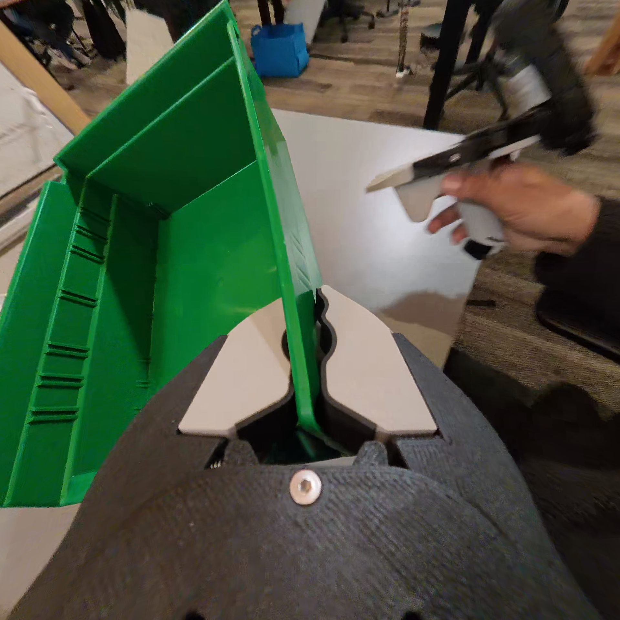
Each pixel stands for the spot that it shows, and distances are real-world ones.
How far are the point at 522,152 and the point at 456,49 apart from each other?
0.661m

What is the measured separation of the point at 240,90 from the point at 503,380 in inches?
17.47

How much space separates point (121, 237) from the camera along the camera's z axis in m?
0.262

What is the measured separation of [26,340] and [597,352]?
19.03 inches

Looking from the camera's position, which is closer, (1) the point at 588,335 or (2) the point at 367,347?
(2) the point at 367,347

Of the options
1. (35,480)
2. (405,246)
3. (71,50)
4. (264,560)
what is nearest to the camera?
(264,560)

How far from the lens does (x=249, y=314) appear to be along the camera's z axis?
214 mm

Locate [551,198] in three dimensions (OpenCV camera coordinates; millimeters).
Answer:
(205, -95, 221)

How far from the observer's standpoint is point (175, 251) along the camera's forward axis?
28.0cm

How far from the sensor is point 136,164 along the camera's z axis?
25.7 cm

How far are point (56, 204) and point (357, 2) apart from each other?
459.7 centimetres

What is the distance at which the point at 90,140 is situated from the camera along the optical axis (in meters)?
0.232

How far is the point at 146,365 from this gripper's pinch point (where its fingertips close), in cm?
18.5

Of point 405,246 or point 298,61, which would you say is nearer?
point 405,246

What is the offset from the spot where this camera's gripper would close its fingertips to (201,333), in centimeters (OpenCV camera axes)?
(-9.4, 3.0, 8.5)

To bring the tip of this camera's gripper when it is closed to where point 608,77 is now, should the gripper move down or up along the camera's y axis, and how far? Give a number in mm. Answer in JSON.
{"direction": "up", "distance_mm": 1534}

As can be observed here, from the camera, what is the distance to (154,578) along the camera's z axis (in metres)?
0.040

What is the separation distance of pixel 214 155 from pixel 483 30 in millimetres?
2292

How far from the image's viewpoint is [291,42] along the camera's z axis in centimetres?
214.6

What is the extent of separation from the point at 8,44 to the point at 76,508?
476 millimetres

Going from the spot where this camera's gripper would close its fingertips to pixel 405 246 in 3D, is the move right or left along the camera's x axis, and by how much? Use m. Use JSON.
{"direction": "right", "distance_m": 0.139}

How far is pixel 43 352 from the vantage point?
179 millimetres

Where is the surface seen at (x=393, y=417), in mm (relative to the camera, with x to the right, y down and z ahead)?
(21, 28, 67)

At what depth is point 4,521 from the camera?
0.266m

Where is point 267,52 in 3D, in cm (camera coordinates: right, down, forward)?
(-37.2, -223.7, 225.9)

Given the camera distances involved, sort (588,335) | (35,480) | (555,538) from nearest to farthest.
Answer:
(35,480)
(555,538)
(588,335)

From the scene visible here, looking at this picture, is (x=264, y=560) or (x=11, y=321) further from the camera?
(x=11, y=321)
